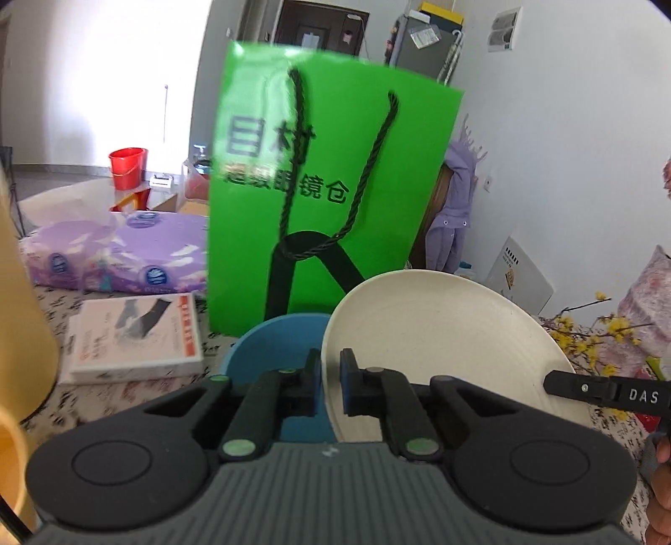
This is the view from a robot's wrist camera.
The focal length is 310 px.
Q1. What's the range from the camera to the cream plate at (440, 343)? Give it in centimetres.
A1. 20.9 cm

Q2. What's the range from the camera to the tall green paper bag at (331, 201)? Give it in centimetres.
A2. 22.8 cm

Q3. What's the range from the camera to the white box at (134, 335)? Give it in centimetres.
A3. 24.5 cm

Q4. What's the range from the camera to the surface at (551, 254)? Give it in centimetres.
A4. 99.5 cm

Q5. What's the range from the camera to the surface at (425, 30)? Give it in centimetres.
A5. 188.6 cm

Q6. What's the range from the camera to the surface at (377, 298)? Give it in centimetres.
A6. 20.6 cm

